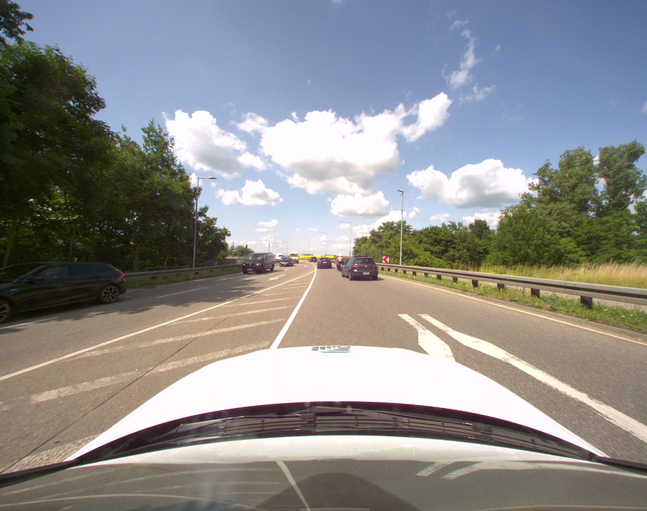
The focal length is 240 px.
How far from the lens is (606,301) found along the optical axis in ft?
21.0

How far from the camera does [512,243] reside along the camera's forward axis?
39.9m

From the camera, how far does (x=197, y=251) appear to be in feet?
84.4

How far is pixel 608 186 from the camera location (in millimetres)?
41029

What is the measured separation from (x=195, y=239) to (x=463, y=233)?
156 feet

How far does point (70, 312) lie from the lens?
23.3ft

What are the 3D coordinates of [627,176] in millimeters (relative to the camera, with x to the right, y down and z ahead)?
(46753, -11929, 37756)

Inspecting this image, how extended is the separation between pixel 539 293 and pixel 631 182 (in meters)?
51.9

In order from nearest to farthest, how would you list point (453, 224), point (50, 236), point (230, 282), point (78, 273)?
point (78, 273)
point (230, 282)
point (50, 236)
point (453, 224)

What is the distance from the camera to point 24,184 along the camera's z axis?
8.96m

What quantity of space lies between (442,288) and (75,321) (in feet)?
40.6

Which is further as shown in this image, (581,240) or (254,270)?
(581,240)

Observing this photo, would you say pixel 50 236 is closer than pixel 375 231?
Yes

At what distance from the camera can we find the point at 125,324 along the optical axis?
5.46 metres

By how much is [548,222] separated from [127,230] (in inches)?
2463

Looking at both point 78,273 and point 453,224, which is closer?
point 78,273

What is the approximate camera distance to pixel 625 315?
16.7 ft

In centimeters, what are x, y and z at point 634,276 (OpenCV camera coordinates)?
(1309, 94, 1036)

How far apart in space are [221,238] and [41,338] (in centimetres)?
2400

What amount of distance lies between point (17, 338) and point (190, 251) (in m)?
24.2

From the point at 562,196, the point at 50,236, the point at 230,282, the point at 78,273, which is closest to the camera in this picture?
the point at 78,273

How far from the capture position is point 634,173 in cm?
3944

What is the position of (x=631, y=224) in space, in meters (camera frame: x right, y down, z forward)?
(40.12, -3.89, 32.02)
